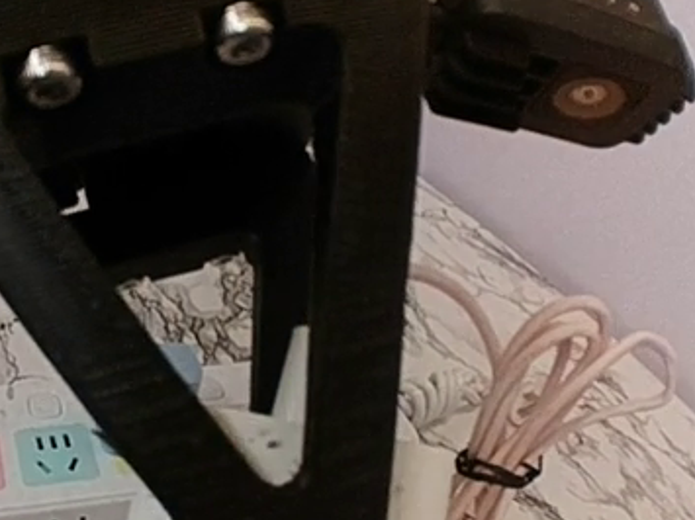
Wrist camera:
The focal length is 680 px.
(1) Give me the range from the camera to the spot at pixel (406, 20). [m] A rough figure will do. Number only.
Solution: 0.07
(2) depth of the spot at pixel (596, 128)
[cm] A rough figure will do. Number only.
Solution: 13
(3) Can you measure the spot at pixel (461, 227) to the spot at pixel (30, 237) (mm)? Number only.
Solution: 640
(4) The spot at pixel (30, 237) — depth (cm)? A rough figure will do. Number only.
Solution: 6
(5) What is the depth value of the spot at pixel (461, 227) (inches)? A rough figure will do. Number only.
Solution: 27
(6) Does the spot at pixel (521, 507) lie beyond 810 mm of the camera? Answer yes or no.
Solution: no
